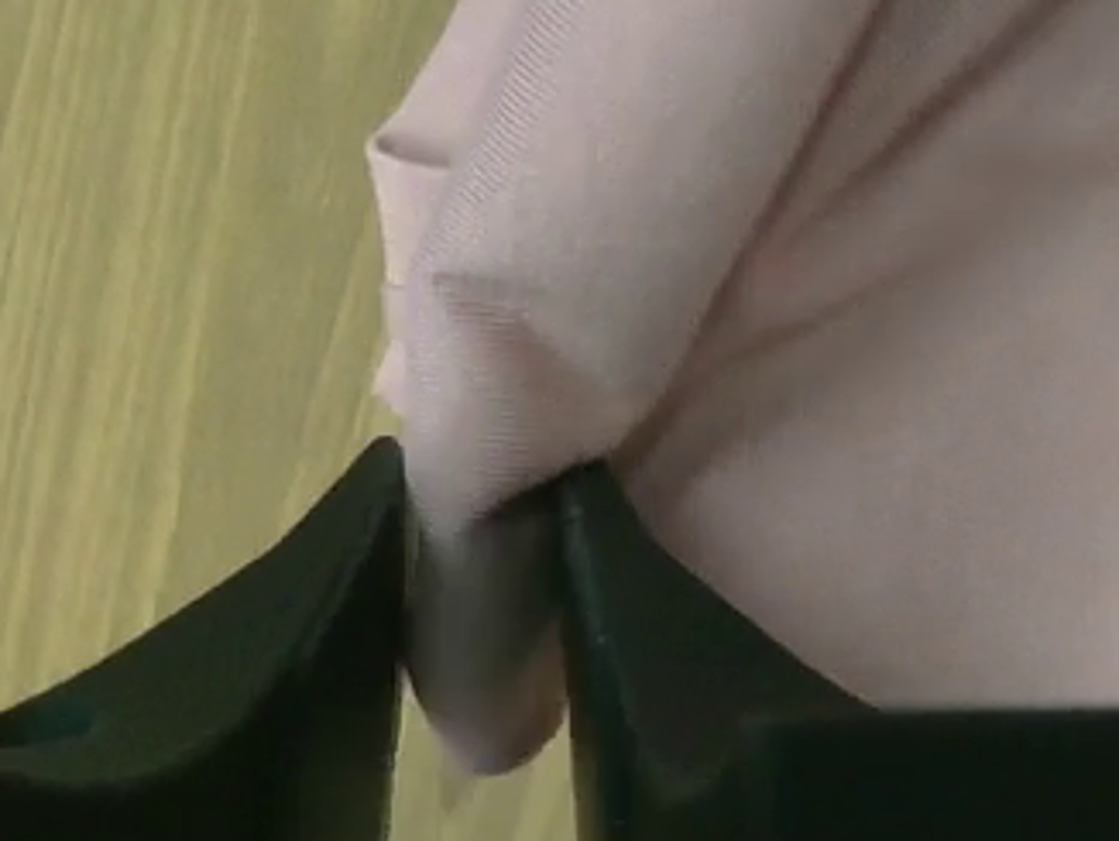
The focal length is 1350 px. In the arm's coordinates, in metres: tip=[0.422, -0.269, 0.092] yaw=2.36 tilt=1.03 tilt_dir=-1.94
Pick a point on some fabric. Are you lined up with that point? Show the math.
Fabric: at (1014, 121)
Spot straight below the gripper: (750, 434)
Gap right in the picture ≈ 0.048 m
Gap up in the picture ≈ 0.040 m
Picture right, in the arm's axes = (cos(yaw), sin(yaw)) = (cos(2.36), sin(2.36)) = (-0.710, 0.704)
Picture up, in the arm's axes = (-sin(yaw), cos(yaw)) = (-0.704, -0.710)
Move = gap right × picture right + gap up × picture up = 0.048 × (-0.710, 0.704) + 0.040 × (-0.704, -0.710) = (-0.062, 0.005) m
Target = tip + move = (0.422, -0.269) + (-0.062, 0.005) = (0.360, -0.264) m
Length of the move = √((-0.062)² + 0.005²) = 0.062 m
Lined up (within 0.02 m)? 0.062 ≥ 0.02, so no
